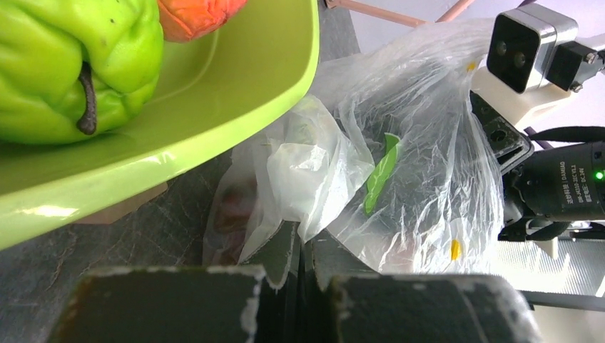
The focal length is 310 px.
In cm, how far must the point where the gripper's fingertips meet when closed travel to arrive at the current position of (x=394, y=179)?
5.5

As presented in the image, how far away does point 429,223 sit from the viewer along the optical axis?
6.25 inches

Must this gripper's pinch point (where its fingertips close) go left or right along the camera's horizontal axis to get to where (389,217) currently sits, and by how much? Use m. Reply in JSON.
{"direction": "right", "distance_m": 0.045}

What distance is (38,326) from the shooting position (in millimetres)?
116

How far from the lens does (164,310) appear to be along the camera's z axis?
31 millimetres

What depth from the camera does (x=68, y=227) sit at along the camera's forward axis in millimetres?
127

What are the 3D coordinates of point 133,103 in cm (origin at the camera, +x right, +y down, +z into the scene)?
(-5.8, -2.3, 10.3)

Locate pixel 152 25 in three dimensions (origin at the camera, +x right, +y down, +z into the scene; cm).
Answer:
(-4.7, -4.4, 9.2)

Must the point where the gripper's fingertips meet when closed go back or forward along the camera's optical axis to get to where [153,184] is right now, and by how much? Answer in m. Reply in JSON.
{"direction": "back", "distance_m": 0.074}

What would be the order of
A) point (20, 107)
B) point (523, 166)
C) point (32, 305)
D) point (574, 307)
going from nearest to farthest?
point (20, 107)
point (32, 305)
point (523, 166)
point (574, 307)

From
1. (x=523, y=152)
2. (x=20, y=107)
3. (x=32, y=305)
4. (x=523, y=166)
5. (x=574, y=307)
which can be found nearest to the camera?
(x=20, y=107)

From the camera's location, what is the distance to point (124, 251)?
0.148 meters

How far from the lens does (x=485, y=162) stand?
0.169 meters

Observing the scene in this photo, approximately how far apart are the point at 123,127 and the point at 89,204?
0.062 m

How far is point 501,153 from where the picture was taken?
0.170 metres

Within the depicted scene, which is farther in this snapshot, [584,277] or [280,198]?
[584,277]

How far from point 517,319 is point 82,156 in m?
0.095

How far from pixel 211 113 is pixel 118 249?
3.23 inches

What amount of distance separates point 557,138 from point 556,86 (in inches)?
2.27

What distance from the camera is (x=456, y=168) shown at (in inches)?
6.66

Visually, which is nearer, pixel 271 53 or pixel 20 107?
pixel 20 107

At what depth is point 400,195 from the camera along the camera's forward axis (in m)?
0.164

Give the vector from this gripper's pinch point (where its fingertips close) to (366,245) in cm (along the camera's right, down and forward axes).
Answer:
(3.1, 1.8, 0.5)

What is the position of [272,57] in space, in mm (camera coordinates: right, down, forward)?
(-19, -64, 171)

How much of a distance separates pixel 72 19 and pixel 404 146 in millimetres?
152

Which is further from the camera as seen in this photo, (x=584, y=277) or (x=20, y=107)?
(x=584, y=277)

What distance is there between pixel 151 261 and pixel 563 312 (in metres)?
4.337
